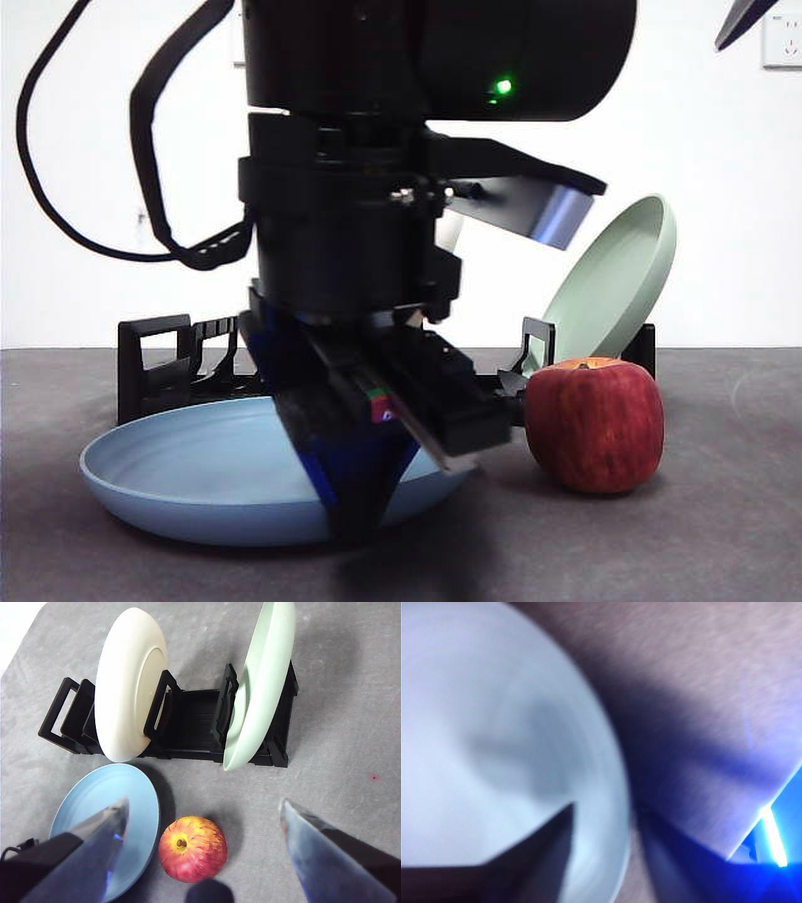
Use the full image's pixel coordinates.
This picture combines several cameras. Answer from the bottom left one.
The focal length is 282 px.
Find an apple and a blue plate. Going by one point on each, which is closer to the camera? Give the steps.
Apple: at (192, 849), depth ≈ 29.2 cm
Blue plate: at (139, 812), depth ≈ 41.1 cm
Comparison: 29.2 < 41.1
Closer: apple
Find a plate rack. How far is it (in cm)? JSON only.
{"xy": [188, 721], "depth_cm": 44.7}
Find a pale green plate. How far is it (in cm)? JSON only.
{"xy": [263, 677], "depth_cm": 21.4}
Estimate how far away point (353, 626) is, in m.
0.393
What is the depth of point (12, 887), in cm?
6.1
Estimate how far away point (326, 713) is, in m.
0.358
